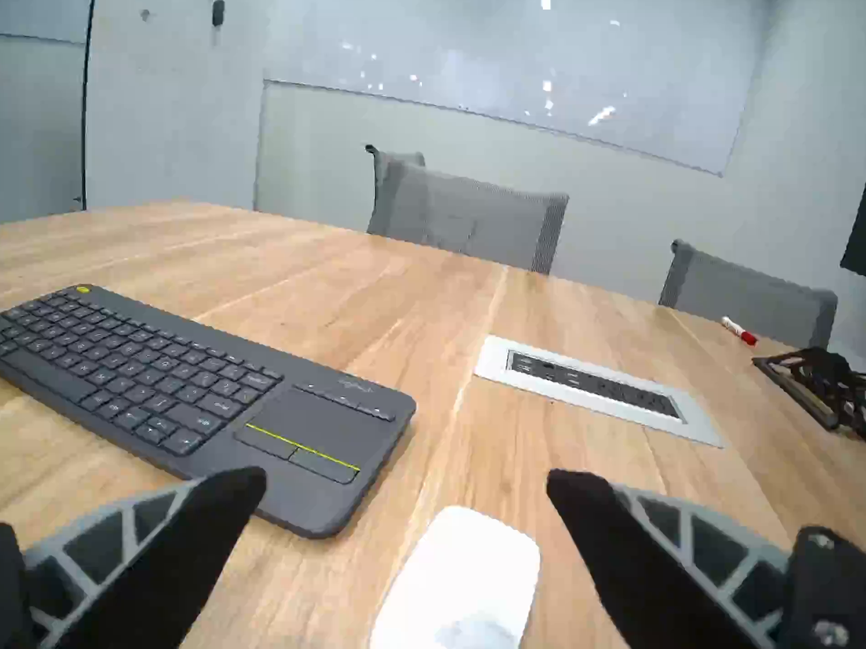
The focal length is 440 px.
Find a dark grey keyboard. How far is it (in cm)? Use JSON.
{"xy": [183, 388], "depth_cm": 28.1}
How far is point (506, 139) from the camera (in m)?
2.459
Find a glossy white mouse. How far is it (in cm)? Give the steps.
Location: (458, 607)
Opposite edges: (391, 583), (520, 641)
Span in the image = √((520 − 391)² + (641 − 583)²) = 141 px
Actual span ≈ 5.8 cm
Distance = focal length × actual span ÷ span in the image = 440 × 5.8 ÷ 141 = 18.1 cm
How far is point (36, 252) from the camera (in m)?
0.515
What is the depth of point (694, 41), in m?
1.983
